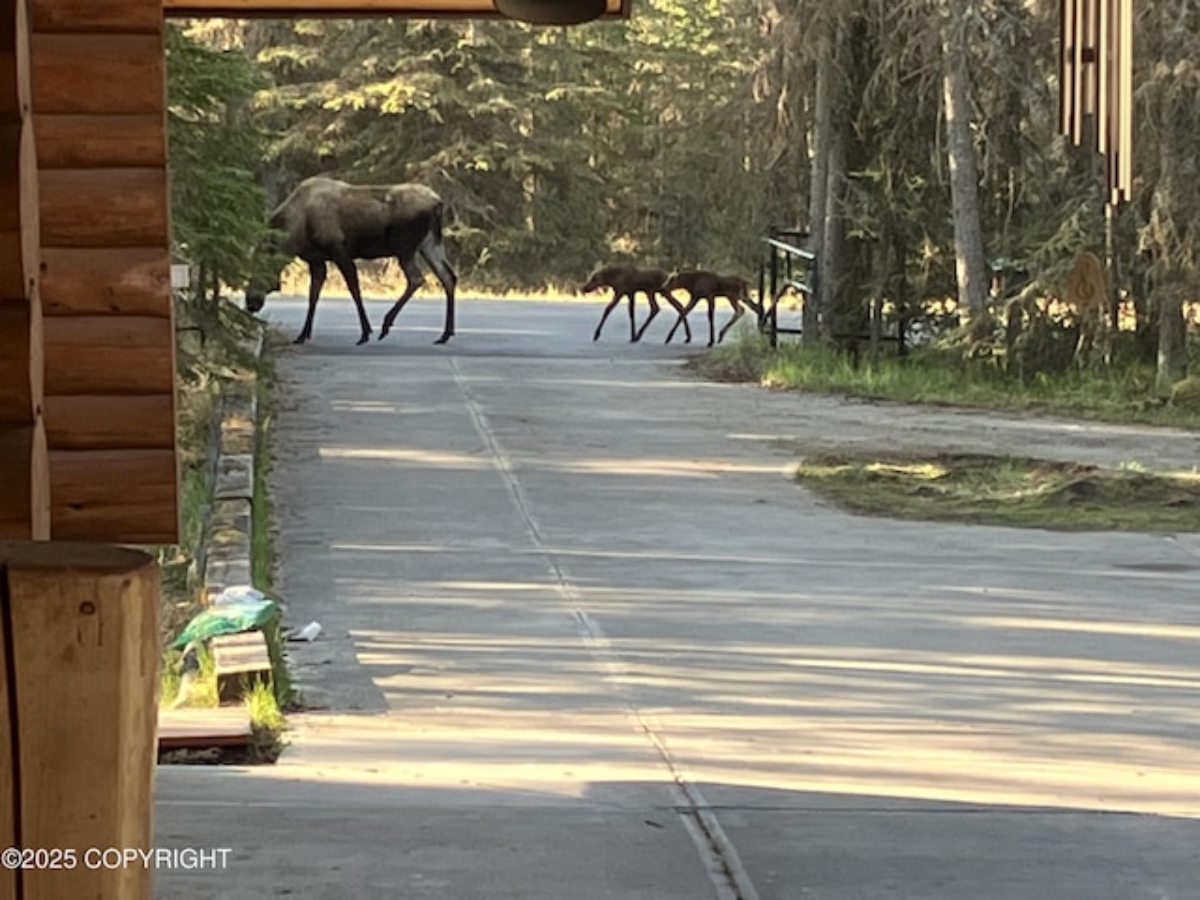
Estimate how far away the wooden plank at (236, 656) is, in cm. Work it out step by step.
Opposite edges: (212, 657), (268, 649)
Physical size ~ 19.6 cm
Size in the image = sqrt((268 - 212)**2 + (657 - 649)**2) = 57 px
Focal length ~ 4090 px
Distance from the camera = focal length * physical size / size in the image = 4090 * 19.6 / 57 = 1406.4 cm
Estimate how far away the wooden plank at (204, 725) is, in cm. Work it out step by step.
Opposite edges: (156, 731), (251, 726)
Physical size ~ 29.0 cm
Size in the image = sqrt((251 - 156)**2 + (731 - 726)**2) = 95 px
Distance from the camera = focal length * physical size / size in the image = 4090 * 29.0 / 95 = 1248.5 cm
